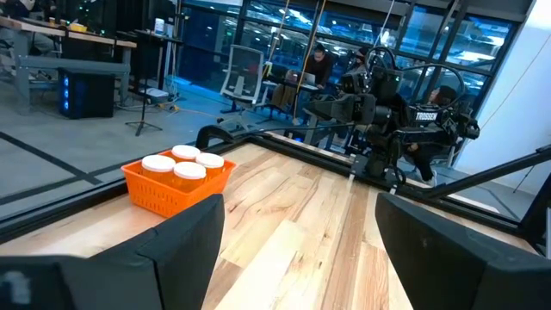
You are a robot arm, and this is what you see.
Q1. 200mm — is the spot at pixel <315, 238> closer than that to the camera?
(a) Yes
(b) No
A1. b

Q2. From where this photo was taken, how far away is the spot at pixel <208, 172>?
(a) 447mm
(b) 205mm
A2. a

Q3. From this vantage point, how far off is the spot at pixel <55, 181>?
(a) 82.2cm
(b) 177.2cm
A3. b

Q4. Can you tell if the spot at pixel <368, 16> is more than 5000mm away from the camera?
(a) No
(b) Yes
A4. a

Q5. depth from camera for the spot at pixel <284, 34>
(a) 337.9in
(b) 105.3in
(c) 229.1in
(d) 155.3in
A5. d

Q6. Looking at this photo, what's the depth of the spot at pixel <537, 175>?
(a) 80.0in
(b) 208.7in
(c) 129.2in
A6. c

